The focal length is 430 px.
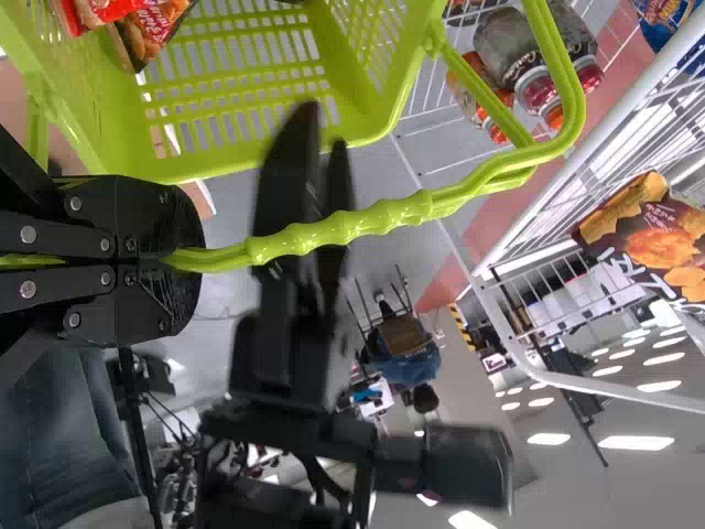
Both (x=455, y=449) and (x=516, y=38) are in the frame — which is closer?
(x=455, y=449)

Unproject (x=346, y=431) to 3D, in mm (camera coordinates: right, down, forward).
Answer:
(-3, 99, 249)

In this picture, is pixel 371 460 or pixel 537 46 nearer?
pixel 371 460

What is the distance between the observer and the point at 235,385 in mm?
231

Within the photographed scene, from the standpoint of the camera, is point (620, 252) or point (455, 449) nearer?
point (455, 449)

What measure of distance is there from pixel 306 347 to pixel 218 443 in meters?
0.090

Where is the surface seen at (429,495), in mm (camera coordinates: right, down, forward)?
(41, 124, 227)

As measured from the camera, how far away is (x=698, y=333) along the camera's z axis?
22.94 inches

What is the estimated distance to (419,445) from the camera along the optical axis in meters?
0.239

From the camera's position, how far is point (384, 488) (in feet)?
0.780

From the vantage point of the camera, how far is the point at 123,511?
119.5cm

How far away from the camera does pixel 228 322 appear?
3.263m

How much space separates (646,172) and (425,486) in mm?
442

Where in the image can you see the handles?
(364, 223)

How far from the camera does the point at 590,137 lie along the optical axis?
31.7cm

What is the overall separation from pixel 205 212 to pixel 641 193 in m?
1.482

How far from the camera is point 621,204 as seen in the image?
1.670 ft

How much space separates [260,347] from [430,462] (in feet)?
0.361
